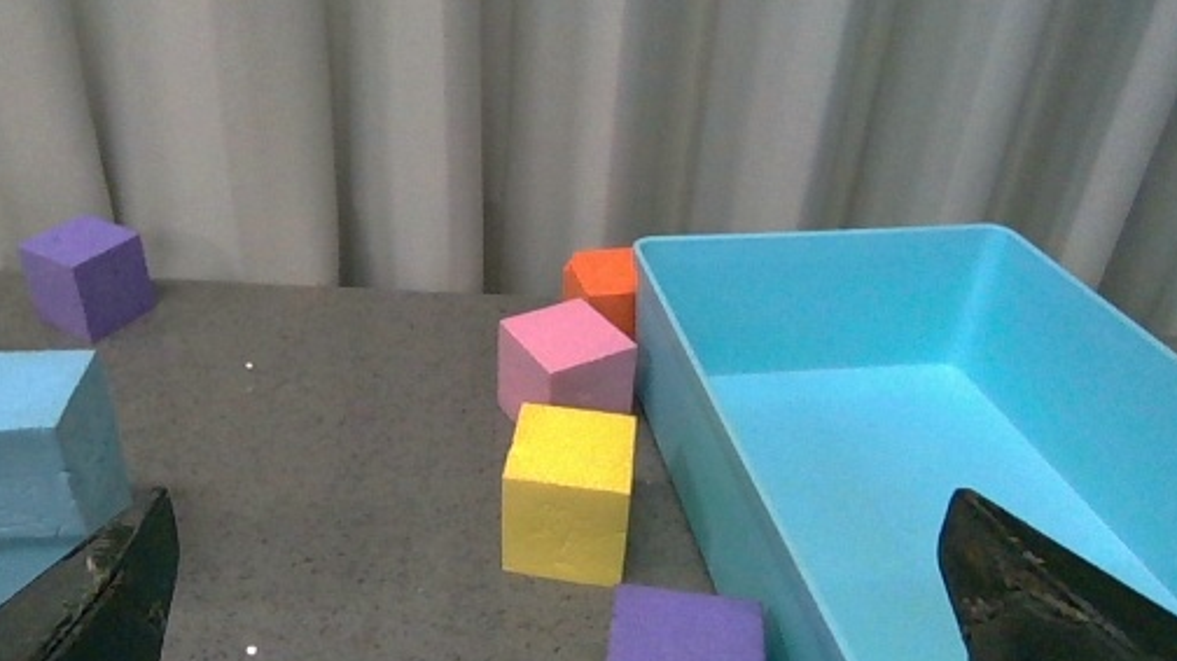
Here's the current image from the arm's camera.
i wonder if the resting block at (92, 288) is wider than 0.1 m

no

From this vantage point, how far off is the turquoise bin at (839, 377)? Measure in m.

0.60 m

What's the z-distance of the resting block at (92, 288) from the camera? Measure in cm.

63 cm

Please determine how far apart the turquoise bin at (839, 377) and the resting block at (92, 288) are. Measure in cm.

50 cm

